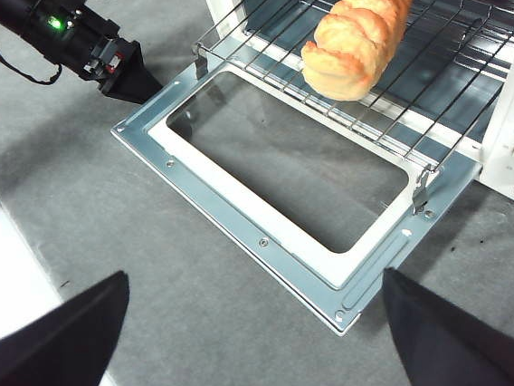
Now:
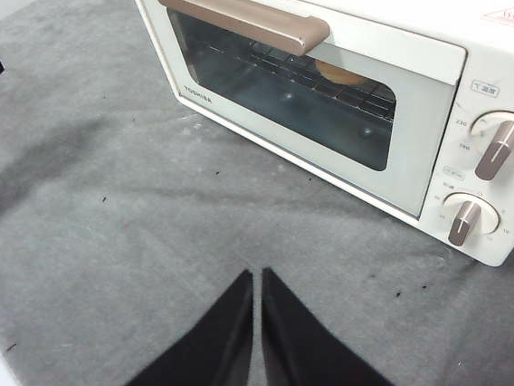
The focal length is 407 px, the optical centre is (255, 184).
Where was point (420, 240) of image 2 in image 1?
[480, 195]
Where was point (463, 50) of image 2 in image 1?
out of view
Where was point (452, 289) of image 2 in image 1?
[512, 246]
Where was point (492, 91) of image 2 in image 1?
out of view
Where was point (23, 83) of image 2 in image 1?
hidden
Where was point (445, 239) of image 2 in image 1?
[511, 193]
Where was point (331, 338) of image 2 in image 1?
on the gripper
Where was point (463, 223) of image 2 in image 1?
out of view
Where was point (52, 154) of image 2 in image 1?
[99, 101]
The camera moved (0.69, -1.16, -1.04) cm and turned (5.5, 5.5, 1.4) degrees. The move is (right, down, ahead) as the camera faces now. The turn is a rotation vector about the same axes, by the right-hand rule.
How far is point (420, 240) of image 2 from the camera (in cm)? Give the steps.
Same point in image 1: (480, 195)
Lens distortion: small
Without the rotation = (480, 195) rotated by (-5.5, -5.5, -1.4) degrees = (433, 228)
Shift in x = 433 - 420 = 13 px
Pixels from centre = 433 - 255 = 178 px
Depth = (focal length · move right - pixels from centre · move ahead) / shift = (407 · 0.69 - 178 · (-1.04)) / 13 = (280.83 - (-185.12)) / 13 = 465.95 / 13 = 35.8 cm
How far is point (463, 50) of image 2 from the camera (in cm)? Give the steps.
Same point in image 1: out of view, so can't triangulate
Depth ≈ 20.5 cm
